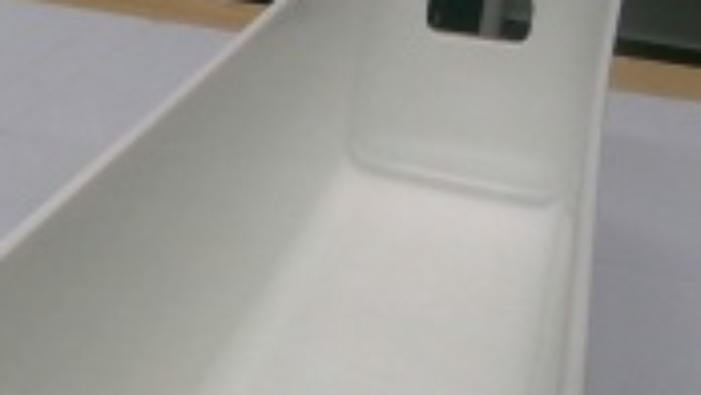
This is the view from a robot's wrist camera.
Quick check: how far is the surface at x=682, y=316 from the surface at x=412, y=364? Roughly 98 mm in a straight line.
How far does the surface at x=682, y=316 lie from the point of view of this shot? About 307 mm.
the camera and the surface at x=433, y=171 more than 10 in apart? yes
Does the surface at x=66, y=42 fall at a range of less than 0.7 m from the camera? yes
